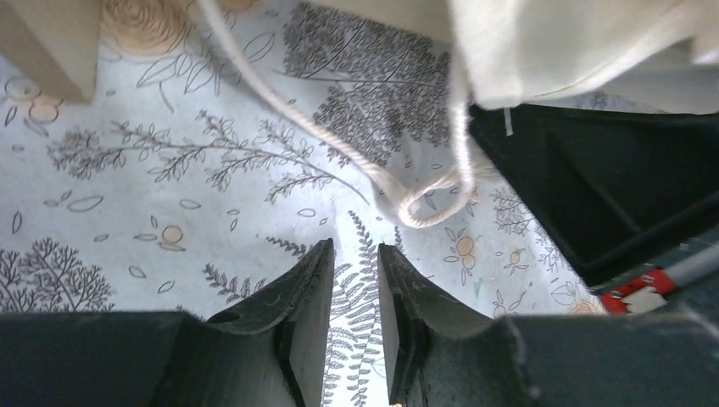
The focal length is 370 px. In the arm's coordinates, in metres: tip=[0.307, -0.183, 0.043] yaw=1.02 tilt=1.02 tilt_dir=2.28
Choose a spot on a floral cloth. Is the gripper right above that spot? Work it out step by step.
Floral cloth: at (173, 194)
Going straight down, the gripper lands at: (326, 249)
Offset right in the picture ≈ -0.068 m
Offset up in the picture ≈ 0.024 m
Picture right, in the arm's axes = (cos(yaw), sin(yaw)) = (cos(1.02), sin(1.02)) = (0.523, 0.852)
Picture up, in the arm's axes = (-sin(yaw), cos(yaw)) = (-0.852, 0.523)
Move = offset right × picture right + offset up × picture up = -0.068 × (0.523, 0.852) + 0.024 × (-0.852, 0.523) = (-0.056, -0.045) m
Goal = tip + move = (0.307, -0.183) + (-0.056, -0.045) = (0.251, -0.228) m
Length of the move = √((-0.056)² + (-0.045)²) = 0.072 m
Lined up (within 0.02 m)? 0.072 ≥ 0.02, so no
